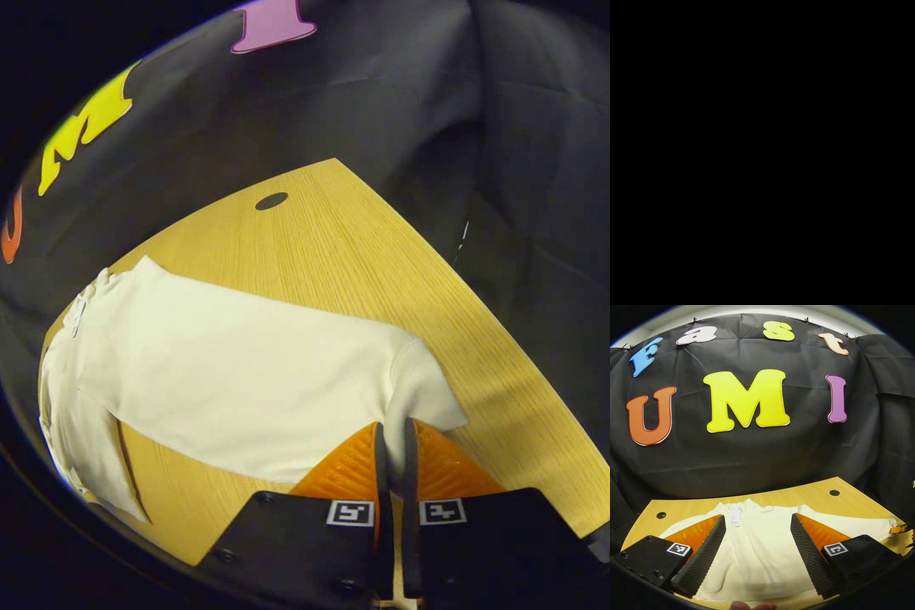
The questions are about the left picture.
What's the straight distance from pixel (587, 461) over to pixel (329, 486)?
a) 0.47 meters
b) 0.09 meters
c) 0.15 meters
d) 0.27 meters
c
Not the pixel distance, the real one: how far is the table seen at (326, 237) from pixel (362, 312)?
a) 0.24 meters
b) 0.12 meters
b
Is the table seen at (326, 237) nearer the camera than pixel (244, 175), or is it the reverse?
a) the table seen at (326, 237)
b) pixel (244, 175)
a
Estimate depth: pixel (575, 150).
a) 0.19 meters
b) 0.05 meters
c) 0.10 meters
d) 0.03 meters
a
Is the distance from the camera to pixel (536, 146) smaller than the distance from the camera to pixel (362, 312)?
a) No
b) Yes
a
Pixel (587, 461): less than 0.05 meters from camera?
a) No
b) Yes
a
Pixel (602, 203) closer than 0.081 meters to the lens?
a) No
b) Yes
a
